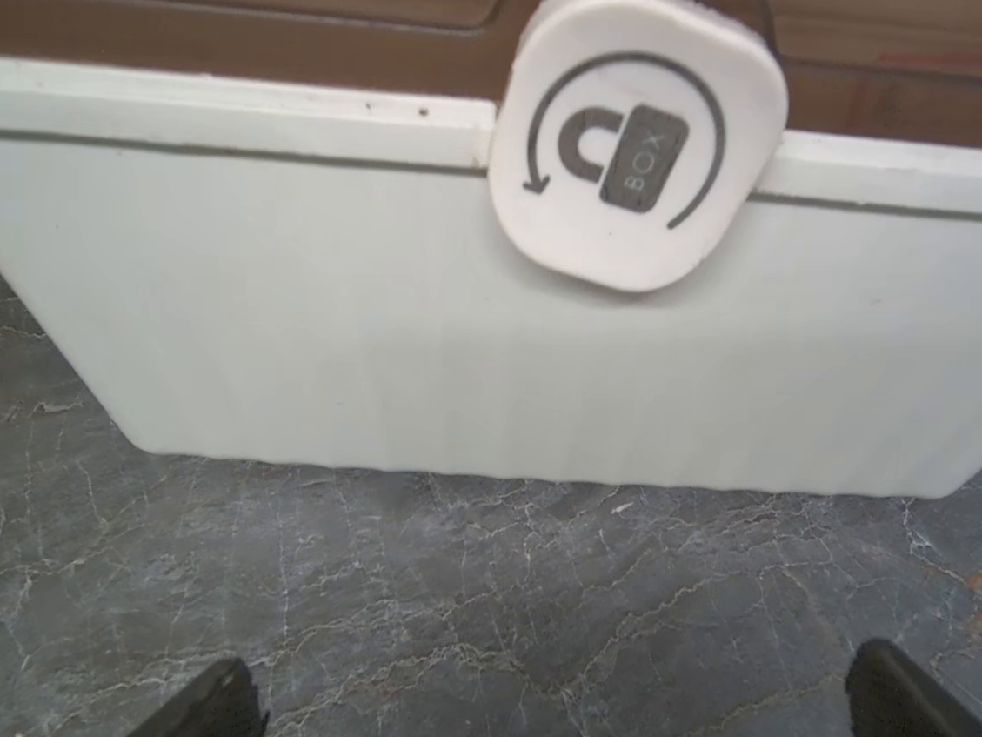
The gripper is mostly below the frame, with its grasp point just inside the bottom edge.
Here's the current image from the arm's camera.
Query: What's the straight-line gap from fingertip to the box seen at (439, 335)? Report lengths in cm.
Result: 9.2 cm away.
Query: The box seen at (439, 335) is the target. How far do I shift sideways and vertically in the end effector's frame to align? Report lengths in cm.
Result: Go 2.8 cm to the left and 2.5 cm up.
